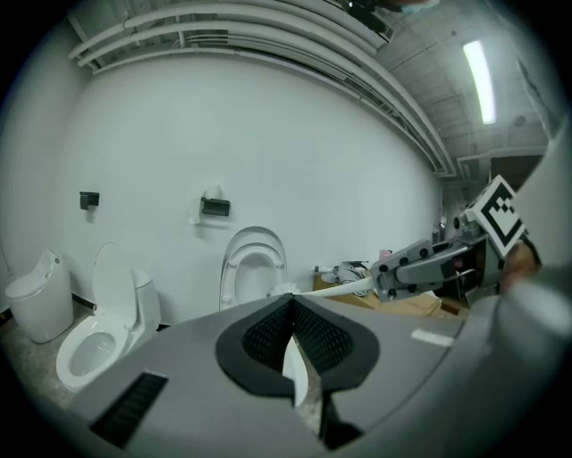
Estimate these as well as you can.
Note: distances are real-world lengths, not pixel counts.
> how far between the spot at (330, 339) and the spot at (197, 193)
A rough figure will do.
roughly 1007 mm
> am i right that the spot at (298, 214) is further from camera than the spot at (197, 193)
yes
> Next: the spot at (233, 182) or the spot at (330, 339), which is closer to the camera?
the spot at (330, 339)
